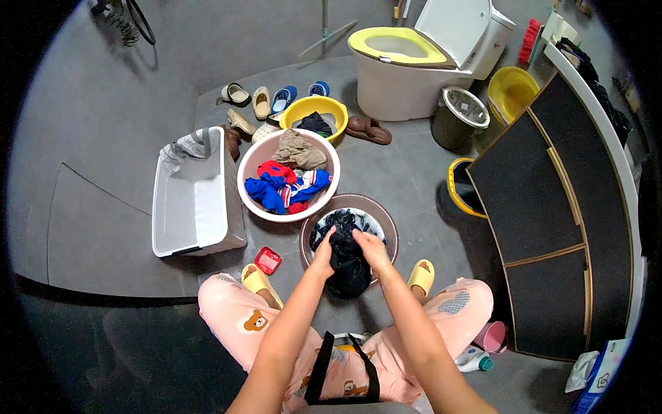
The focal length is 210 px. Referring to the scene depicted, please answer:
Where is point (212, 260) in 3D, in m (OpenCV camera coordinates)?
(-0.473, 0.206, 0.740)

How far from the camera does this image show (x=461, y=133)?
2.685 feet

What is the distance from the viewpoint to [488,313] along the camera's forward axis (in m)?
0.297

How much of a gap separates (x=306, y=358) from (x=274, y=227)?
529 millimetres

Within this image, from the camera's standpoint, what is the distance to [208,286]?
333 millimetres

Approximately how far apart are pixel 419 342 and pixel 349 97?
1156 mm

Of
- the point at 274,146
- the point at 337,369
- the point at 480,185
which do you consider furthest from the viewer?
the point at 274,146

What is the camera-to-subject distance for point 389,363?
0.389 m

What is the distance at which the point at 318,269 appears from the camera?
0.458 meters

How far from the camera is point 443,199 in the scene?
0.874 meters

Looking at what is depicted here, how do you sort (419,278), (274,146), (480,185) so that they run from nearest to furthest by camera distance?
(480,185) → (419,278) → (274,146)

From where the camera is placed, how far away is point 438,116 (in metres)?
0.879

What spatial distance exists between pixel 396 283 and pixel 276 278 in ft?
1.692

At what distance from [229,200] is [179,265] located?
340mm

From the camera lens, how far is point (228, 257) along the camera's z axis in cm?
75.9

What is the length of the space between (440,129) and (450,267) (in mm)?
665

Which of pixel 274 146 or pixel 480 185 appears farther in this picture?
pixel 274 146

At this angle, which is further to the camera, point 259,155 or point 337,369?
point 259,155

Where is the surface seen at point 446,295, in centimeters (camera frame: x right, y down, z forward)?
(25.6, 19.1, 39.1)

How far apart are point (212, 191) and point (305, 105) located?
62.0 cm

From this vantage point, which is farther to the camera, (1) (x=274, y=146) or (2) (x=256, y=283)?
(1) (x=274, y=146)

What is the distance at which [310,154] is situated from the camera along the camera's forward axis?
2.608 ft

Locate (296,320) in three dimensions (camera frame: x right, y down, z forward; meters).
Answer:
(-0.067, 0.220, 0.372)
